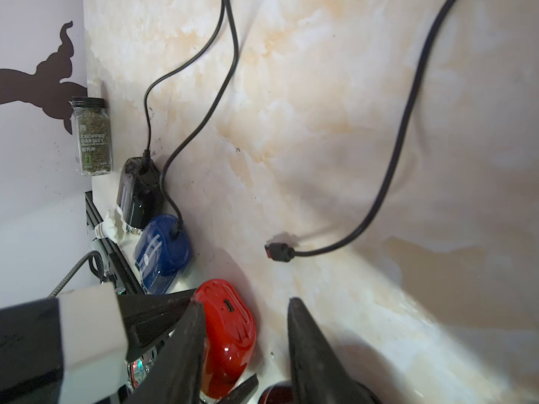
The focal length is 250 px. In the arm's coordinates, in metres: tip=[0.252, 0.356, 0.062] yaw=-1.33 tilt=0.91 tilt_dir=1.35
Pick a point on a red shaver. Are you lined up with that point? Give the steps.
Red shaver: pixel (229, 329)
Going straight down, the gripper lands at: (325, 271)
Error right in the image ≈ -0.051 m
Error up in the image ≈ -0.047 m
Image right, in the arm's axes = (cos(yaw), sin(yaw)) = (cos(-1.33), sin(-1.33)) = (0.238, -0.971)
Image up, in the arm's axes = (-sin(yaw), cos(yaw)) = (0.971, 0.238)
Move = error right × image right + error up × image up = -0.051 × (0.238, -0.971) + (-0.047) × (0.971, 0.238) = (-0.058, 0.038) m
New position = tip + move = (0.252, 0.356) + (-0.058, 0.038) = (0.194, 0.394) m
Distance to move = √((-0.058)² + 0.038²) = 0.069 m
Lined up (within 0.02 m)? 0.069 ≥ 0.02, so no
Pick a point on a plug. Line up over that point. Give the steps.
Plug: pixel (278, 252)
Going straight down, the gripper lands at: (325, 271)
Error right in the image ≈ -0.026 m
Error up in the image ≈ 0.002 m
Image right, in the arm's axes = (cos(yaw), sin(yaw)) = (cos(-1.33), sin(-1.33)) = (0.238, -0.971)
Image up, in the arm's axes = (-sin(yaw), cos(yaw)) = (0.971, 0.238)
Move = error right × image right + error up × image up = -0.026 × (0.238, -0.971) + 0.002 × (0.971, 0.238) = (-0.004, 0.026) m
New position = tip + move = (0.252, 0.356) + (-0.004, 0.026) = (0.248, 0.382) m
Distance to move = √((-0.004)² + 0.026²) = 0.026 m
Lined up already (within 0.02 m)? 0.026 ≥ 0.02, so no
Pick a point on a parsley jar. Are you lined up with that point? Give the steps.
Parsley jar: pixel (91, 137)
Going straight down, the gripper lands at: (325, 271)
Error right in the image ≈ -0.357 m
Error up in the image ≈ 0.067 m
Image right, in the arm's axes = (cos(yaw), sin(yaw)) = (cos(-1.33), sin(-1.33)) = (0.238, -0.971)
Image up, in the arm's axes = (-sin(yaw), cos(yaw)) = (0.971, 0.238)
Move = error right × image right + error up × image up = -0.357 × (0.238, -0.971) + 0.067 × (0.971, 0.238) = (-0.020, 0.363) m
New position = tip + move = (0.252, 0.356) + (-0.020, 0.363) = (0.232, 0.719) m
Distance to move = √((-0.020)² + 0.363²) = 0.364 m
Lined up (within 0.02 m)? 0.364 ≥ 0.02, so no
